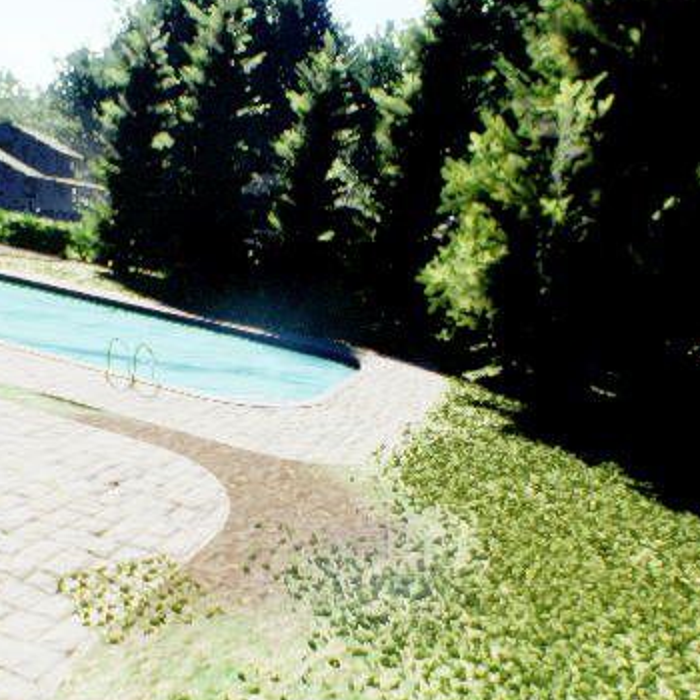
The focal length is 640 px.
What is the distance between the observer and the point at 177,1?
1794 inches

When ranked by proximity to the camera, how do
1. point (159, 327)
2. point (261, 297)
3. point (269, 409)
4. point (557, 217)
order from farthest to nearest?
point (261, 297), point (159, 327), point (557, 217), point (269, 409)

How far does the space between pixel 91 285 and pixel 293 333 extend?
1002cm

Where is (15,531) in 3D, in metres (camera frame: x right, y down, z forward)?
(-4.04, 2.19, 7.24)

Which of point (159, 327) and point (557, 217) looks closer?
point (557, 217)

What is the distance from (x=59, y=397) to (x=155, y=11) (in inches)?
1674

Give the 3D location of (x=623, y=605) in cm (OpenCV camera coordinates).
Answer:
(364, 346, 843)

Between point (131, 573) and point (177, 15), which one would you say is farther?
point (177, 15)

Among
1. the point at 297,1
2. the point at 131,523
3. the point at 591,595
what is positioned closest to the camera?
the point at 131,523

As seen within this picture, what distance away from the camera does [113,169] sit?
113 feet

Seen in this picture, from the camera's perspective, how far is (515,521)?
1049 cm

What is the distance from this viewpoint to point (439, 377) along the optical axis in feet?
75.5

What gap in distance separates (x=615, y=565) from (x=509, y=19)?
1228 inches

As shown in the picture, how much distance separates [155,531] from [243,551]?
1.18 metres

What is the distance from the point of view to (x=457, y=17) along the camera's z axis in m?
28.4

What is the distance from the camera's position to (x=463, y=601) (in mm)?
7712

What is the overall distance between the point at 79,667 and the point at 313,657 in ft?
7.28

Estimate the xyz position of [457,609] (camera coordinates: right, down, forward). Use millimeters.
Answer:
(1286, 3164, 7486)

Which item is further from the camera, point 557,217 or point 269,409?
point 557,217

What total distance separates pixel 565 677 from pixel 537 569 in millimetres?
2508

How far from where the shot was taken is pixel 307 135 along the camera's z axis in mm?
31689

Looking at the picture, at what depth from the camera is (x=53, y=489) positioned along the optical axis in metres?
8.52

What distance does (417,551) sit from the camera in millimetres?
8880
